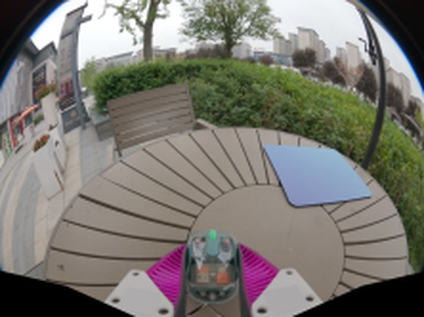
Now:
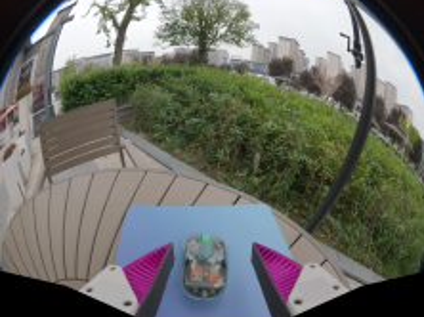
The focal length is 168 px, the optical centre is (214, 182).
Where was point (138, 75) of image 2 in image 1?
[174, 69]
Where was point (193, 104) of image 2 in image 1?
[236, 94]
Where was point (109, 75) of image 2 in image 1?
[146, 69]
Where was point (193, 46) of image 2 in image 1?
[220, 41]
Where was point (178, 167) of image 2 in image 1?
hidden
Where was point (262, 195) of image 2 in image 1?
hidden
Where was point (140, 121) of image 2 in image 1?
hidden
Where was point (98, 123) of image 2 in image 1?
[173, 103]
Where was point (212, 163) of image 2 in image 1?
hidden
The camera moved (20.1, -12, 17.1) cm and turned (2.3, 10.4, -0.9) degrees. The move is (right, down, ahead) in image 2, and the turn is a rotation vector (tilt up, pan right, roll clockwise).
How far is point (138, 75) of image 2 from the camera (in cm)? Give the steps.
In image 1: (174, 69)
Lens distortion: too large to triangulate
Depth ≈ 248.1 cm
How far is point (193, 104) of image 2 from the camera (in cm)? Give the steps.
In image 1: (236, 94)
Lens distortion: too large to triangulate
Depth ≈ 204.3 cm
